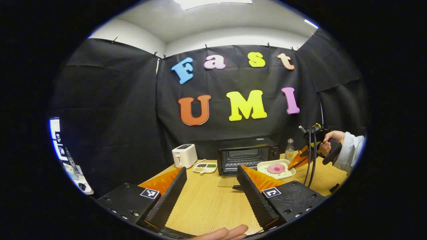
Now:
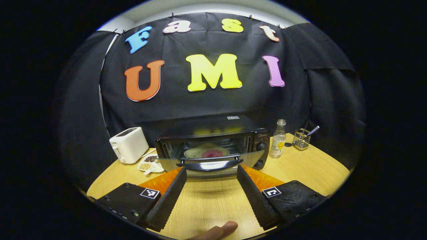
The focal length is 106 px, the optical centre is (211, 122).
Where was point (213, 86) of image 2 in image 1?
[247, 117]
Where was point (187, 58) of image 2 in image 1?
[227, 95]
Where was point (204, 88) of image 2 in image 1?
[241, 119]
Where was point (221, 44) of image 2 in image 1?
[250, 80]
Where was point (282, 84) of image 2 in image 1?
[297, 110]
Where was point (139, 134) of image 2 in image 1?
[193, 149]
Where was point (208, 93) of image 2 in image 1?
[243, 121]
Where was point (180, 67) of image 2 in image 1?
[222, 101]
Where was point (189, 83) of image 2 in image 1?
[230, 115]
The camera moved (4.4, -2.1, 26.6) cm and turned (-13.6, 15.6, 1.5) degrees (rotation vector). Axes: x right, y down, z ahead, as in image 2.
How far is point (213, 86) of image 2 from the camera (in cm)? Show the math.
Match in image 1: (247, 117)
Lens distortion: too large to triangulate
Estimated depth ≈ 57.3 cm
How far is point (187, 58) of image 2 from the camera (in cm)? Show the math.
Match in image 1: (227, 95)
Lens distortion: too large to triangulate
Estimated depth ≈ 52.5 cm
